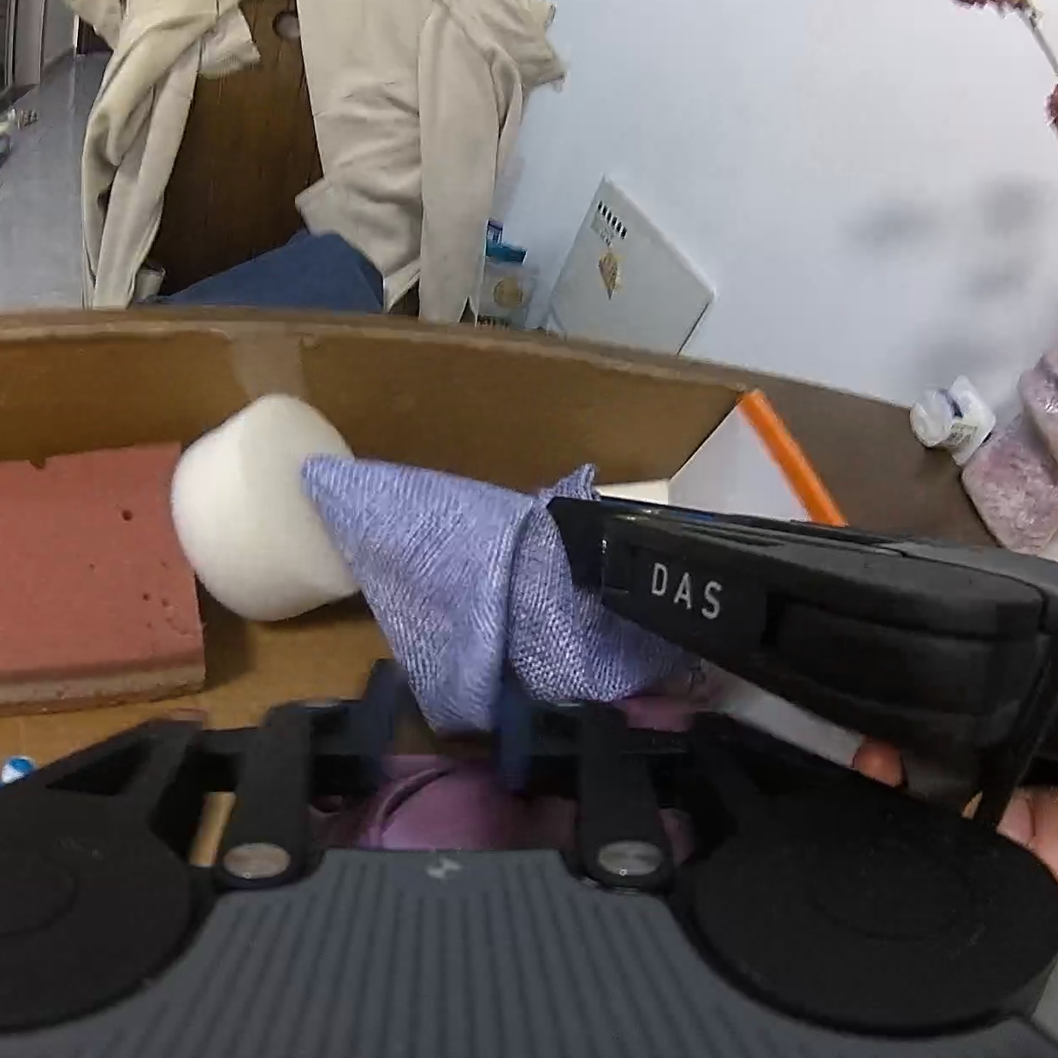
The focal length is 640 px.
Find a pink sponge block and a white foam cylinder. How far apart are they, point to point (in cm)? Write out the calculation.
Pink sponge block: pixel (23, 586), depth ~ 13.8 cm
White foam cylinder: pixel (257, 543), depth ~ 15.4 cm
Offset in the image plane ~ 6.3 cm
Depth offset = 15.4 - 13.8 = 1.6 cm
Total distance = sqrt(offset in the image plane**2 + depth offset**2) = sqrt(6.3**2 + 1.6**2) = 6.5 cm
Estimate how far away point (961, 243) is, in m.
0.462
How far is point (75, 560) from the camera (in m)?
0.147
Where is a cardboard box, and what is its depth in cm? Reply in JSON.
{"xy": [503, 408], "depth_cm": 20.9}
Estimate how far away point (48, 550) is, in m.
0.146
